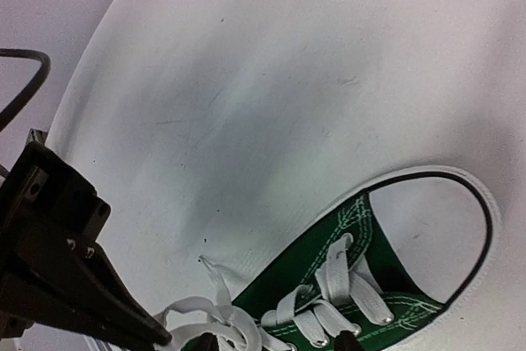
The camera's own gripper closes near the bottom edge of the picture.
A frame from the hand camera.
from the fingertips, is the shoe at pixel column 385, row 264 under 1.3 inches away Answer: no
